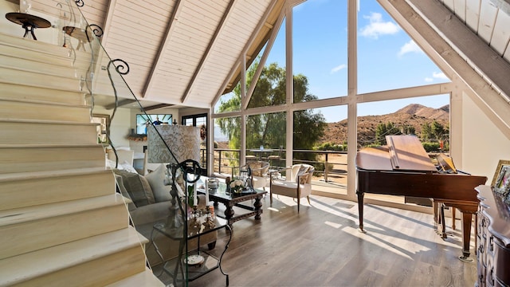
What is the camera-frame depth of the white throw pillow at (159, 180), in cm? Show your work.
Edge pixels: (160, 164), (168, 200)
Physical size parallel to the image plane ≈ 24.9 cm
Apparent size = √((168 - 160)² + (200 - 164)²) = 37 px
Focal length ≈ 230 px
Distance from the camera = focal length × physical size / apparent size = 230 × 24.9 / 37 = 154.8 cm
